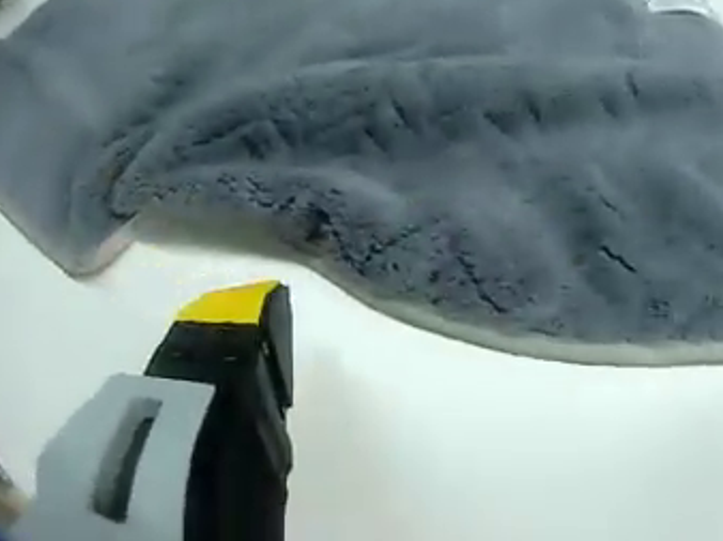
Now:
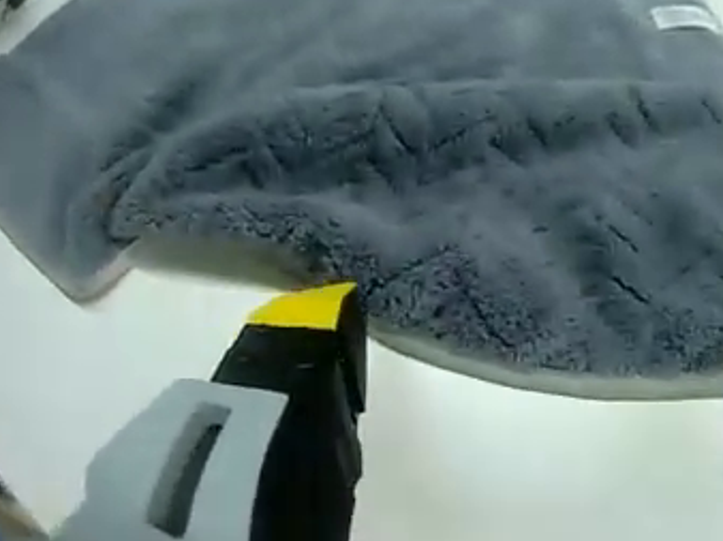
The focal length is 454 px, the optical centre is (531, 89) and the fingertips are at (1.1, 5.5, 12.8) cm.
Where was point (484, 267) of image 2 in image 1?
[479, 236]
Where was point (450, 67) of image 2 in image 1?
[450, 45]
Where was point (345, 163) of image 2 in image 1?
[346, 136]
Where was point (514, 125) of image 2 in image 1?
[510, 101]
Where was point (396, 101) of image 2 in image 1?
[397, 76]
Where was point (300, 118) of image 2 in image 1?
[303, 93]
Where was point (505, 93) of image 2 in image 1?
[505, 68]
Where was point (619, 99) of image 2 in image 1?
[612, 79]
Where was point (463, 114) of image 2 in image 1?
[461, 90]
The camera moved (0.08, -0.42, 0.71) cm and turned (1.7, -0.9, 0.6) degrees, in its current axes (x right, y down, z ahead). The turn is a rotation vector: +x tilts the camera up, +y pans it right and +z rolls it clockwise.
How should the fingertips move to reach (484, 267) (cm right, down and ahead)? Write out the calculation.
Same point in image 1: (479, 236)
Lens distortion: too large to triangulate
Depth ≈ 14.3 cm
Right of the camera ≈ -1.6 cm
Down from the camera ≈ 6.0 cm
From the fingertips = (right, down, depth) − fingertips = (-1.6, 6.0, 14.3) − (1.1, 5.5, 12.8) = (-2.7, 0.5, 1.5) cm
Between the fingers? no
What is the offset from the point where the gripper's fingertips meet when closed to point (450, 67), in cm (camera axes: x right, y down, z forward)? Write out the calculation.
Same point in image 1: (450, 45)
Lens distortion: small
With the camera's turn undone = (450, 45) rotated by (-1.7, 0.9, -0.6) degrees = (457, 59)
Shift in y = 59 − 67 = -8 px, too small to triangulate
Depth ≈ 24.0 cm
Right of the camera = (x − centre x) × depth ÷ focal length = (450 − 531) × 24.0 ÷ 454 = -4.3 cm
Down from the camera = (y − centre y) × depth ÷ focal length = (67 − 89) × 24.0 ÷ 454 = -1.2 cm
From the fingertips = (right, down, depth) − fingertips = (-4.3, -1.2, 24.0) − (1.1, 5.5, 12.8) = (-5.4, -6.7, 11.2) cm
Between the fingers? no
